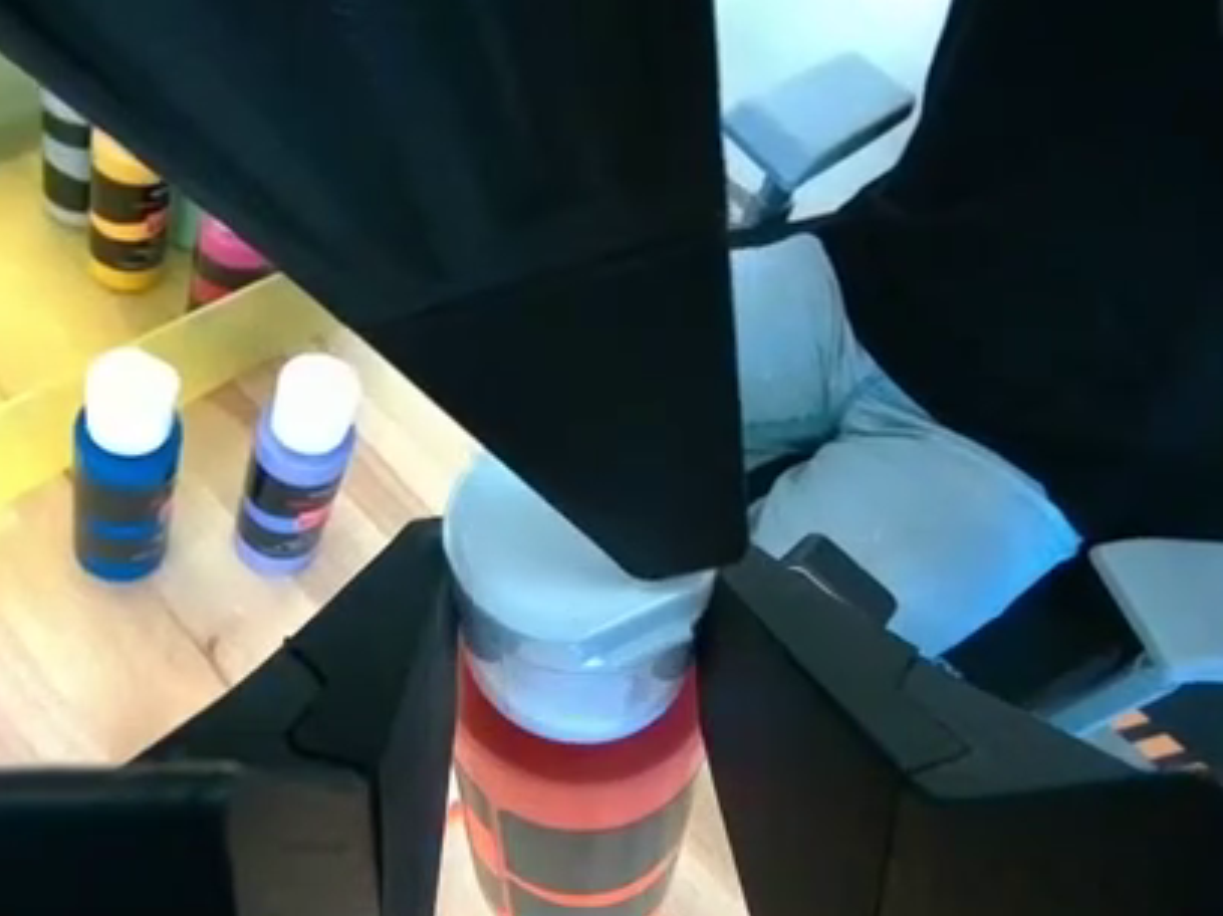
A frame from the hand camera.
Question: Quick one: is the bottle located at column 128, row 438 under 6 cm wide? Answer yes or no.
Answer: Yes

